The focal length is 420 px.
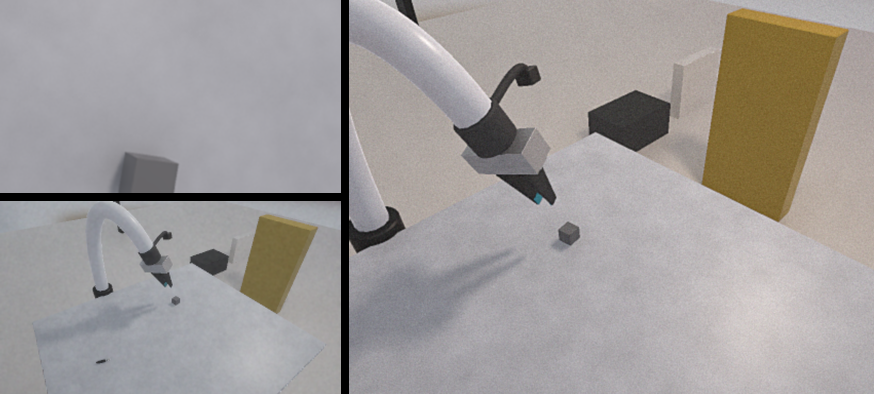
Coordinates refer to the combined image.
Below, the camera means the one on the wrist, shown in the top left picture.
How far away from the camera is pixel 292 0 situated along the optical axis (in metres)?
0.30

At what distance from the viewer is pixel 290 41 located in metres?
0.30

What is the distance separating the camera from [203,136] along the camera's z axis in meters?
0.28

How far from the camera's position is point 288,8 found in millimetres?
297

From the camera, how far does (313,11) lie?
304 millimetres

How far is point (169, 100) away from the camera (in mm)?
267
